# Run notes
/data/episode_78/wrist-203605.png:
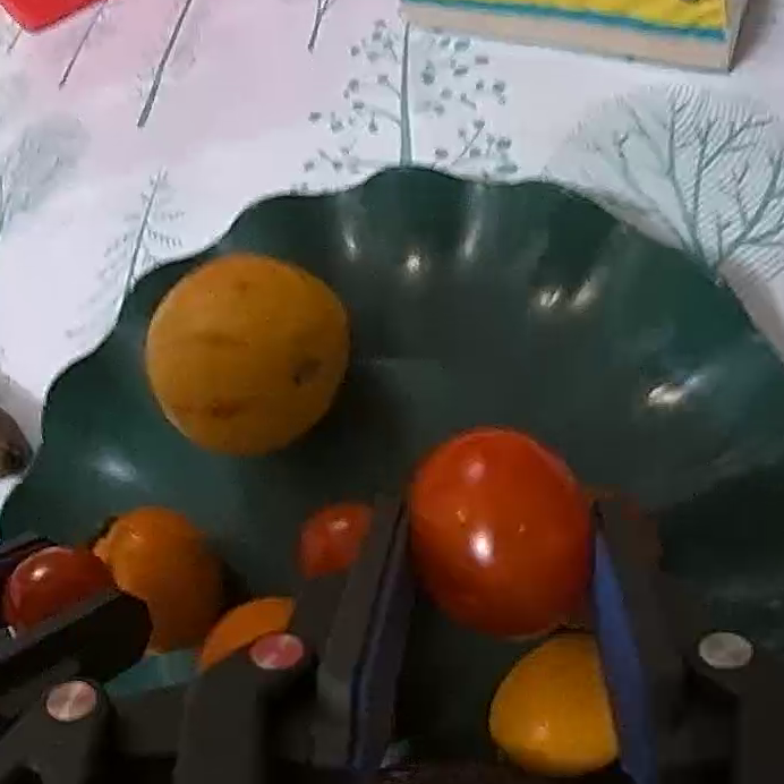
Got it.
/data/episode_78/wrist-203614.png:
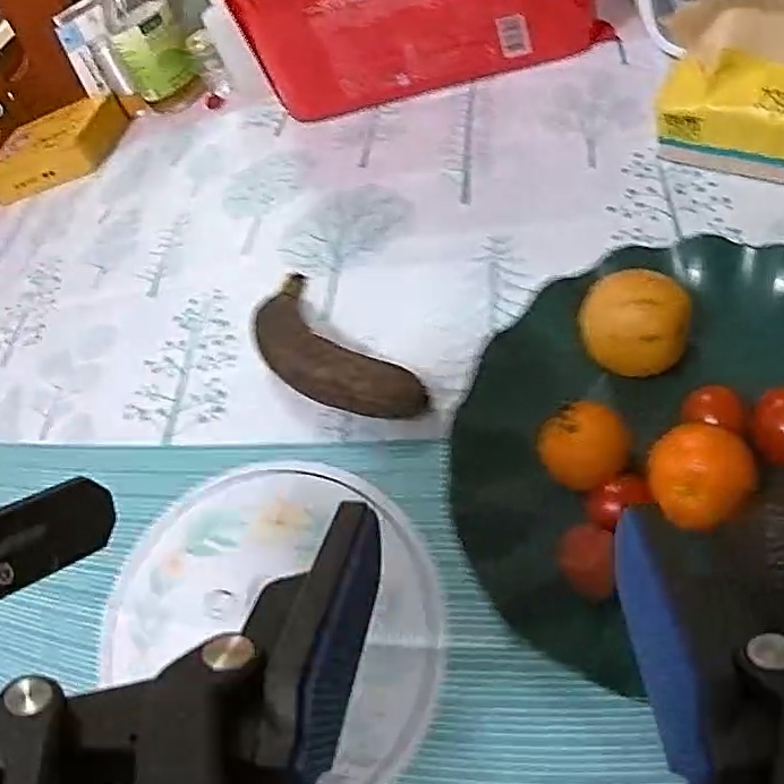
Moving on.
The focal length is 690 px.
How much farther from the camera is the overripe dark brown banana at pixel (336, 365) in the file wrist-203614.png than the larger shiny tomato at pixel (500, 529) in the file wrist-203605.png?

25.3cm

